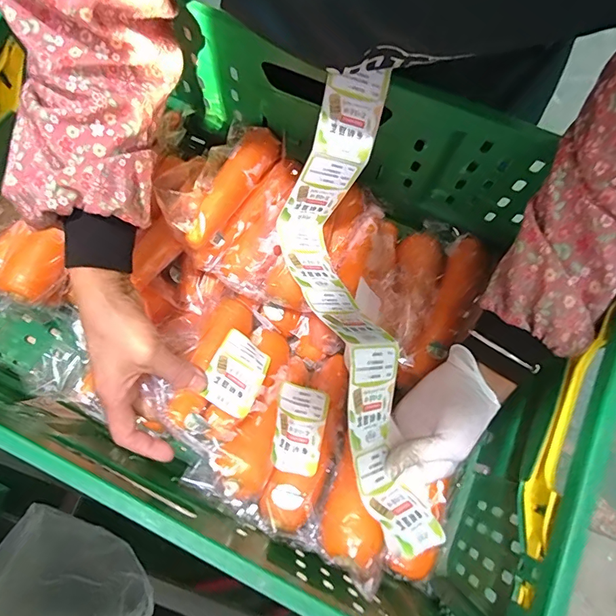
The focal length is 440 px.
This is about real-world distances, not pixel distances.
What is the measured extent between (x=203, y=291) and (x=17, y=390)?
22.1 cm

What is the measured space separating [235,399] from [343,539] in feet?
0.46

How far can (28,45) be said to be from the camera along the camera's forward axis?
0.28 m

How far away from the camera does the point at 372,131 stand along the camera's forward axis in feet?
1.23

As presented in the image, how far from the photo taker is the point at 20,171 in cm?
32.1

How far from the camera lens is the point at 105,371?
322 millimetres

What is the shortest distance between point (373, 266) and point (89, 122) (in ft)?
0.95

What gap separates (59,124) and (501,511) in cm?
47.0

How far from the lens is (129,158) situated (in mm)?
322

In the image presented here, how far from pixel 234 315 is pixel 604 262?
11.96 inches

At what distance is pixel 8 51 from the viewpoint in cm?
40.0

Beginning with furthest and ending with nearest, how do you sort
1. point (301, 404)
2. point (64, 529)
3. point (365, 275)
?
point (64, 529) → point (365, 275) → point (301, 404)

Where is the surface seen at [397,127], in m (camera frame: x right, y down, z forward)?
(0.083, -0.169, 0.412)

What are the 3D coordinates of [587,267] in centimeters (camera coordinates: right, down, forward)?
(20.1, -2.9, 32.4)

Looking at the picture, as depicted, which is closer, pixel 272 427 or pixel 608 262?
pixel 608 262

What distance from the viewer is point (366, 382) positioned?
0.34m

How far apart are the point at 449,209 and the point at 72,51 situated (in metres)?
0.40

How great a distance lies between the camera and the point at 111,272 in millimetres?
331

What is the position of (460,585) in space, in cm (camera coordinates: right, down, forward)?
(13.6, 24.8, 39.7)

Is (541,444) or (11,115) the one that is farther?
(11,115)

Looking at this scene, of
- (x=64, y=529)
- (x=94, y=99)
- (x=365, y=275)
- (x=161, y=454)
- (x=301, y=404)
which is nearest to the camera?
(x=94, y=99)

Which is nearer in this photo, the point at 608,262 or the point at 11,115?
the point at 608,262

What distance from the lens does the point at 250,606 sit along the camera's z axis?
896 millimetres
